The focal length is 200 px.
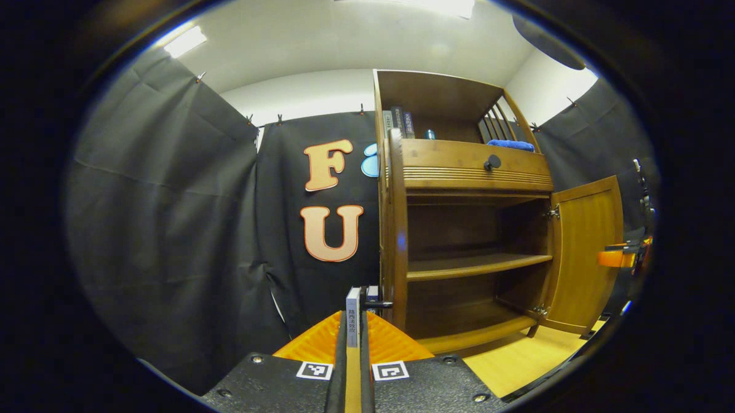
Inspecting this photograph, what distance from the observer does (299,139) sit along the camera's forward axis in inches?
33.86

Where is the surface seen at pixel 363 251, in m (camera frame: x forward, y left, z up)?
(0.820, 0.015, -0.216)

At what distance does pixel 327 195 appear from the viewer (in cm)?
84.2

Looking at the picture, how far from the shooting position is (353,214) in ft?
2.739

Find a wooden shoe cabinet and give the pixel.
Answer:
(457, 174)

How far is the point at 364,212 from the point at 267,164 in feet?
1.726

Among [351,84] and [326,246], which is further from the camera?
[351,84]

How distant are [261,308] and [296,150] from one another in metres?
0.865

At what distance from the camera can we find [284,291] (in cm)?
76.9

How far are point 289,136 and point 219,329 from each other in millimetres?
1062

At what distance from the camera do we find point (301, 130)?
0.869 meters

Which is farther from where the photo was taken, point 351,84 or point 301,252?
point 351,84

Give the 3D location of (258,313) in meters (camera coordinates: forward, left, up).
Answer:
(0.681, 0.499, -0.558)

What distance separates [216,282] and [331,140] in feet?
2.940

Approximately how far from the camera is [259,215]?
0.804 meters

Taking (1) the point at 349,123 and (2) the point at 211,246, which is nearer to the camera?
(2) the point at 211,246

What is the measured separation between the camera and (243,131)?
835 mm

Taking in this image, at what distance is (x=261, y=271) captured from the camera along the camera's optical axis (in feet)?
2.510
